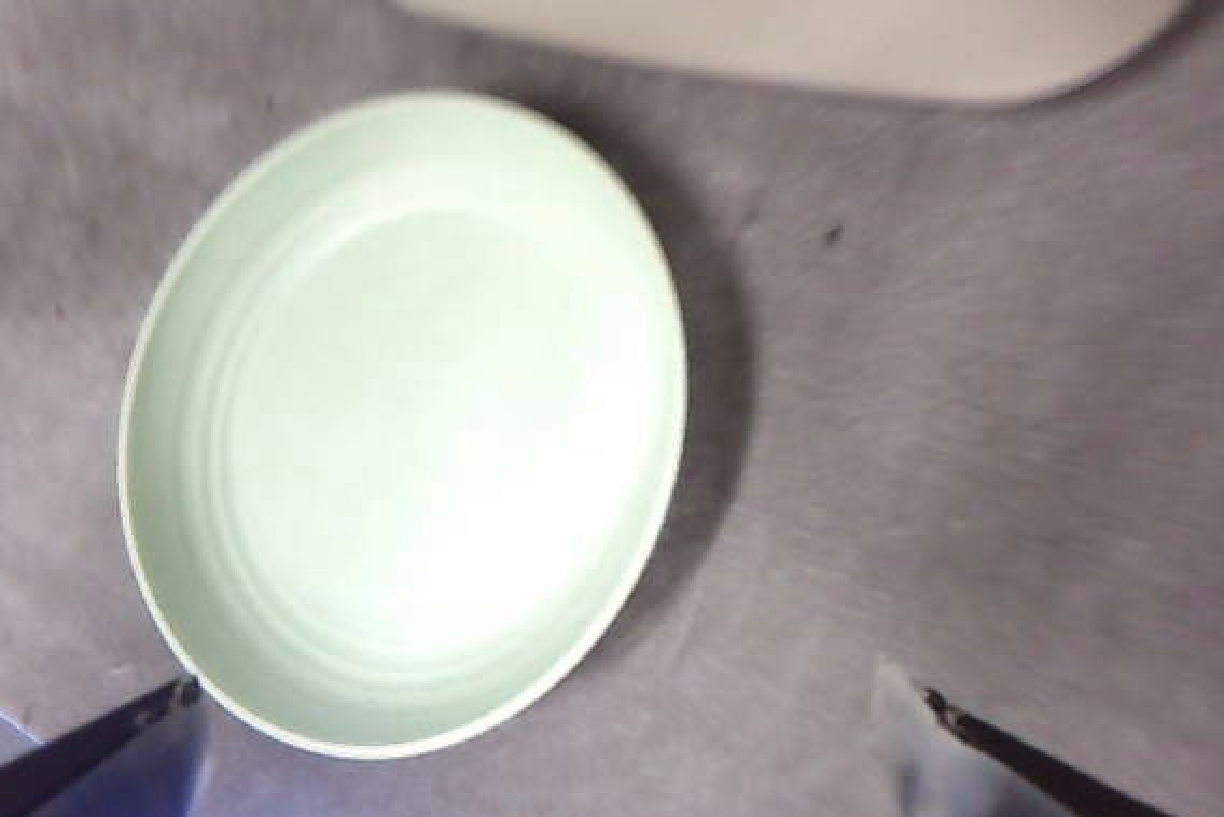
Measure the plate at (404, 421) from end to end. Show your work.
Actual size ≈ 19.9 cm
Edges: (401, 95), (401, 755)
Apparent size = 755 - 95 = 660 px
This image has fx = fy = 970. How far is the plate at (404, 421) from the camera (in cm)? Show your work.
Distance = focal length · actual size / apparent size = 970 · 19.9 / 660 = 29.2 cm
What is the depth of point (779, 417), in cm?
26.6
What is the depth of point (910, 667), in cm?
24.4
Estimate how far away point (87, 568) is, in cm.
36.8
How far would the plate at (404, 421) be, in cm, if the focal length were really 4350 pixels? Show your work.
Distance = focal length · actual size / apparent size = 4350 · 19.9 / 660 = 131.2 cm
